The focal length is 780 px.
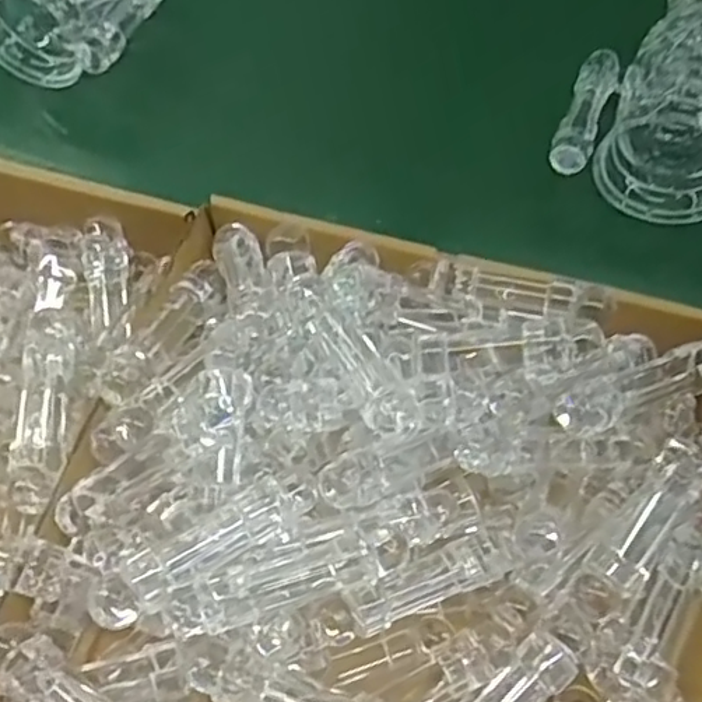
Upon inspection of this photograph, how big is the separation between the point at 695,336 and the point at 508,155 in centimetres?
29.1

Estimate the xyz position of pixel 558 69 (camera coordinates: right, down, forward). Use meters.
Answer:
(0.145, -0.194, 0.562)

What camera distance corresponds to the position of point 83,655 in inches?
13.22

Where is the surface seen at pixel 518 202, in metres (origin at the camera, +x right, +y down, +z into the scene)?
(0.130, -0.114, 0.617)

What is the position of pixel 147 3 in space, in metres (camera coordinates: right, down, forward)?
(-0.133, -0.225, 0.536)

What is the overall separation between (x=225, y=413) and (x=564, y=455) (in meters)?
0.159

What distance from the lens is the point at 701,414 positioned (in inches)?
14.82

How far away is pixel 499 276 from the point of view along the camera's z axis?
0.372 metres

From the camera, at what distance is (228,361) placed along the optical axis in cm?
34.0

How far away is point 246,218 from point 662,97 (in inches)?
9.64

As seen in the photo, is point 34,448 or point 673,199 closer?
point 34,448

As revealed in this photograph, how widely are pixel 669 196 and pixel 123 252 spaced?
0.303 m

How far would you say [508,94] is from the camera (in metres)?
0.605

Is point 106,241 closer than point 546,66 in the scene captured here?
Yes

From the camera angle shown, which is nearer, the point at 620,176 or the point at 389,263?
the point at 389,263

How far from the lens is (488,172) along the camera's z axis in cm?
64.3

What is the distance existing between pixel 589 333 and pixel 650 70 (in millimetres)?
213

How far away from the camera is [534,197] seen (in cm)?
59.7

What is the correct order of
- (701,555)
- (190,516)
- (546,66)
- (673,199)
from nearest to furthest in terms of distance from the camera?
(701,555) → (190,516) → (673,199) → (546,66)

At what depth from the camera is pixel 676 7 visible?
50.6 cm

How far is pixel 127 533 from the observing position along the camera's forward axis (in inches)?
13.11

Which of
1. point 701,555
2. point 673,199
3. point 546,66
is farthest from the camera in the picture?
point 546,66

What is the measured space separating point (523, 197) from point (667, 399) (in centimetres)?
28.0
